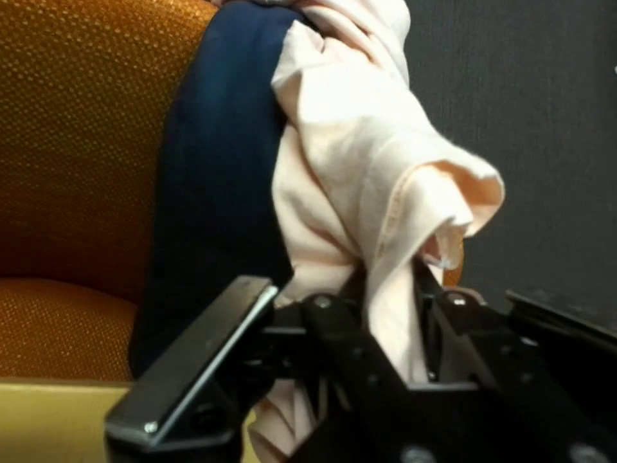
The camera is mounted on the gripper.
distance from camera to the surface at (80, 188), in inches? I'd estimate 15 inches.
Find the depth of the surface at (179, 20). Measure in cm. Its depth is about 29 centimetres.
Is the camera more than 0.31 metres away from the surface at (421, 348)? no
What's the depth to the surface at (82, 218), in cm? Somewhere near 41 centimetres.
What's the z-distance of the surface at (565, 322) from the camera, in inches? Approximately 5 inches.
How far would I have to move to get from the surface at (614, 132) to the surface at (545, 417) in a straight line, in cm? Close to 186 centimetres.
